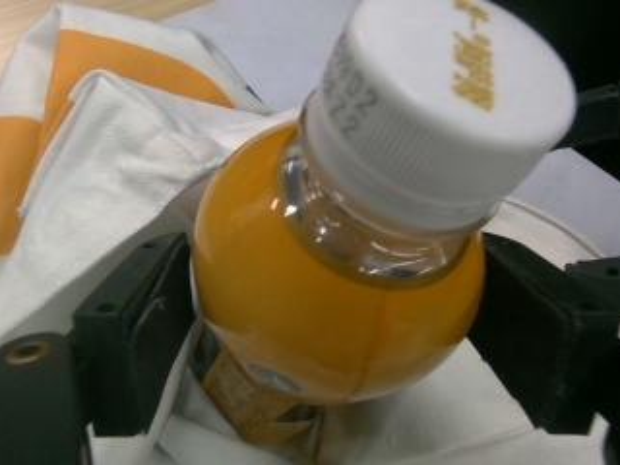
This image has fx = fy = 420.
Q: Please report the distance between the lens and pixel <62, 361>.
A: 59 millimeters from the camera.
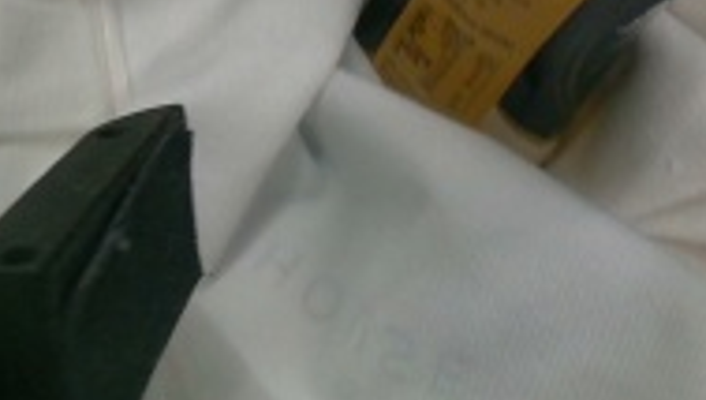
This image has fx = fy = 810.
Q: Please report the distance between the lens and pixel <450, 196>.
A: 149 millimeters from the camera.
